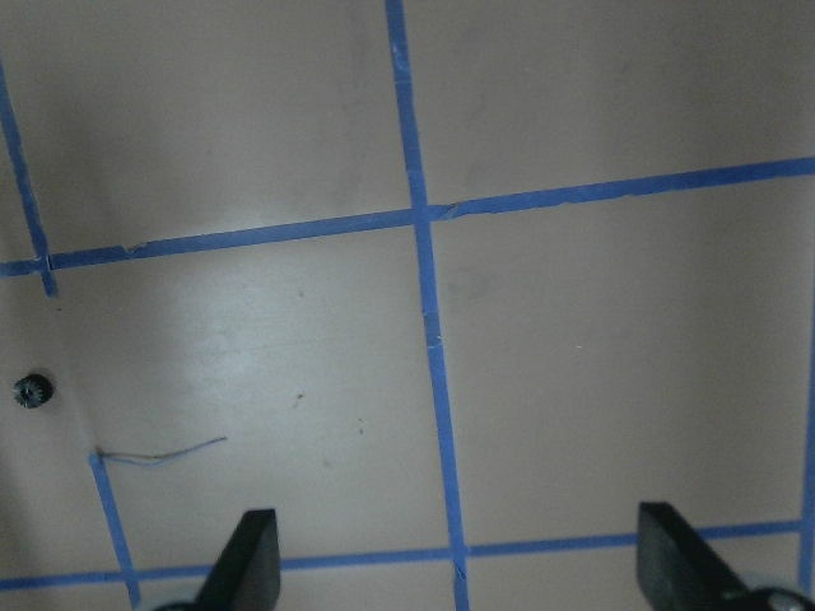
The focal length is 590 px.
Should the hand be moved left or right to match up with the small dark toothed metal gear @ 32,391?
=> left
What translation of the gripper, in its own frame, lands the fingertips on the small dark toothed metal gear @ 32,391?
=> left 269 millimeters, then down 27 millimeters, then forward 239 millimeters
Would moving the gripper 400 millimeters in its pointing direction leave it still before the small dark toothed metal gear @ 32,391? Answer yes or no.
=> no
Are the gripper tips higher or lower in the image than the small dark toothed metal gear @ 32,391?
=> lower
